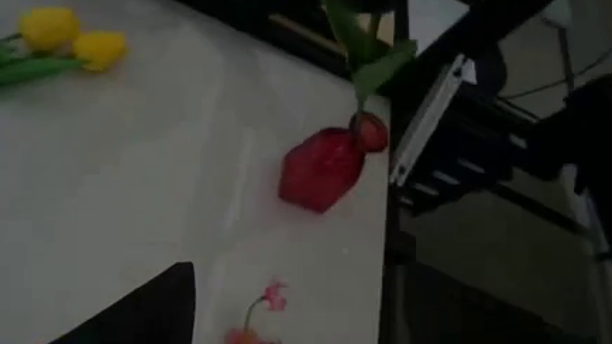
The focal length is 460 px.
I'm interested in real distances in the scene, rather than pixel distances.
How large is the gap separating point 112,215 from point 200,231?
0.247 feet

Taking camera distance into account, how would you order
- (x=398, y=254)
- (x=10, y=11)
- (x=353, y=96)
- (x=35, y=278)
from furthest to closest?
(x=353, y=96) > (x=398, y=254) > (x=10, y=11) > (x=35, y=278)

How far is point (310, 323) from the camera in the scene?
0.398 meters

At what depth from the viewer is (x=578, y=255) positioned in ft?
6.421

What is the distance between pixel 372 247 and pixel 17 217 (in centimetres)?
32.0

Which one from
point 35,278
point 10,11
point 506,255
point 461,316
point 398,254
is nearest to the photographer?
point 461,316

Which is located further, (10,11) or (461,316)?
(10,11)

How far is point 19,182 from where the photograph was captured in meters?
0.332

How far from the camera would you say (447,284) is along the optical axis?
0.093 m

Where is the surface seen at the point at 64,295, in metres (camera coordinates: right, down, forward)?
(-0.179, 0.091, 0.315)

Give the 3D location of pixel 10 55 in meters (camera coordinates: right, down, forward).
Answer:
(-0.240, -0.095, 0.354)

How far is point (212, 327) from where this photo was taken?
0.357 metres

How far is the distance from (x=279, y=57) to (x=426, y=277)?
45.1 centimetres

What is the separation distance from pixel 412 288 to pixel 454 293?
0.015m

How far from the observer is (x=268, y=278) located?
1.308 feet

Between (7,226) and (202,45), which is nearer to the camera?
(7,226)

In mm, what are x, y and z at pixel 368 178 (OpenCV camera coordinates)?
(66, 8, 499)

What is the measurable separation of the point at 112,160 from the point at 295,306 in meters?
0.204

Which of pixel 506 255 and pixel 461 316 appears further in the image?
pixel 506 255

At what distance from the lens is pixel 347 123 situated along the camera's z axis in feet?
1.723

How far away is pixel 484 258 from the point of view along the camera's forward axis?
169.6 cm

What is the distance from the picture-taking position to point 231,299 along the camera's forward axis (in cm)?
37.5

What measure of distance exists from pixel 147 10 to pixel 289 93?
0.552 ft
